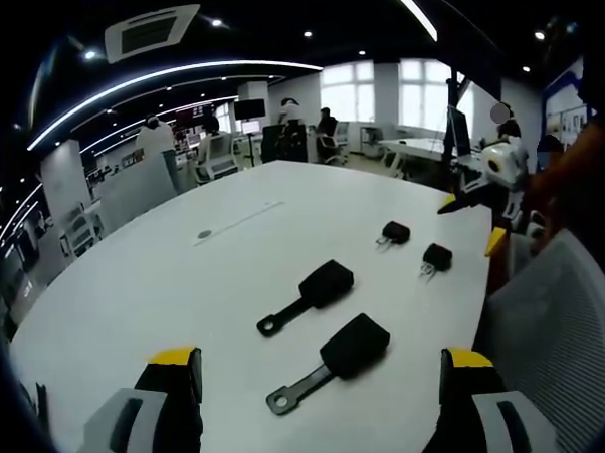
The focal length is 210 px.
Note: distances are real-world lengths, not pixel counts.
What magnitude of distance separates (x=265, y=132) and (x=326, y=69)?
318.4 centimetres

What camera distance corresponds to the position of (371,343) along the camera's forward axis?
7.66 inches

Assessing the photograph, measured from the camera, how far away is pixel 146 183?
37.57 inches

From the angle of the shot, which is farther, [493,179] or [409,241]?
[409,241]

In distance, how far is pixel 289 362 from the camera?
0.705 feet

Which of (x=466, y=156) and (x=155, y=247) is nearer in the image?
(x=155, y=247)

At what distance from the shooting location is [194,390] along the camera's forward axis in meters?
0.064

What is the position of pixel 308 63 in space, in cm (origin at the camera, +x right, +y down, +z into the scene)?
(3.3, -418.5, 427.5)

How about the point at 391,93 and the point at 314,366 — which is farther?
the point at 391,93

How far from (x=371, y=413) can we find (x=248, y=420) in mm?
130

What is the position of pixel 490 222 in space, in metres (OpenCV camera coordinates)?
(0.536, -0.028, 0.434)

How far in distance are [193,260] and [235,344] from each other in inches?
9.77

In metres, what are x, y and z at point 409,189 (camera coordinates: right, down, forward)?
(0.365, -0.136, 0.662)

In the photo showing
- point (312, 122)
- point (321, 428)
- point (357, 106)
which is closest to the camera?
point (321, 428)

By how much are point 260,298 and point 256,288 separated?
0.98 inches

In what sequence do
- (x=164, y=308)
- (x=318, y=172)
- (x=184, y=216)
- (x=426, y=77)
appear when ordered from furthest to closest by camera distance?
(x=426, y=77)
(x=318, y=172)
(x=184, y=216)
(x=164, y=308)

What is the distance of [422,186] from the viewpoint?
689 mm

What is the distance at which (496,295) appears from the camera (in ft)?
0.727

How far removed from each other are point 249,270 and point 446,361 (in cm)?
34.7

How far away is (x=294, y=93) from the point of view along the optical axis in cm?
523.8

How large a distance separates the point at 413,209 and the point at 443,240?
15.6 centimetres

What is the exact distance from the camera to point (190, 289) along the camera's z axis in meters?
0.341

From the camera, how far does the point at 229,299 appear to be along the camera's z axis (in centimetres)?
31.5
